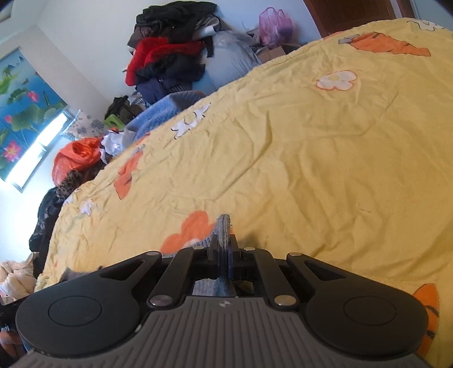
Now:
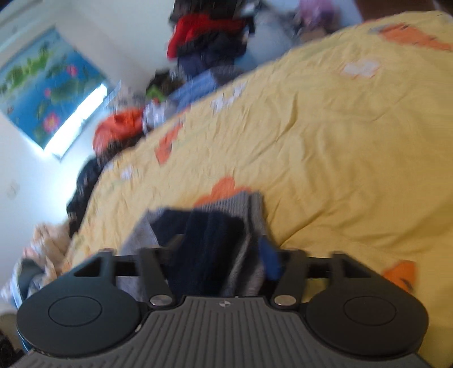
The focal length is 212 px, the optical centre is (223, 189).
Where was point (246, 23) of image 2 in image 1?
[205, 45]
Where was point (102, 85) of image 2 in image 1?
[62, 113]
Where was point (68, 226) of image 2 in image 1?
[32, 264]
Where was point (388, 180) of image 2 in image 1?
[391, 200]
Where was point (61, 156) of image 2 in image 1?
[21, 186]
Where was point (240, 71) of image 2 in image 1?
[200, 94]
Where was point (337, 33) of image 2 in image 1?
[304, 47]
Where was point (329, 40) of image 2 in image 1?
[296, 54]
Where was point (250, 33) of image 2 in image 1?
[209, 55]
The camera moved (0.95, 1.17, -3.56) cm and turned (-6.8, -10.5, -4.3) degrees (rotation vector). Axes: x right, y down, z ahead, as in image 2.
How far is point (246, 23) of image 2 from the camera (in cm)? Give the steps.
Match in image 1: (205, 45)
Lens distortion: too large to triangulate
Depth by eye ≈ 127.7 cm
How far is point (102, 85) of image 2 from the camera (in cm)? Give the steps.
Match in image 1: (62, 113)
Lens distortion: too large to triangulate
Depth by eye ≈ 207.7 cm
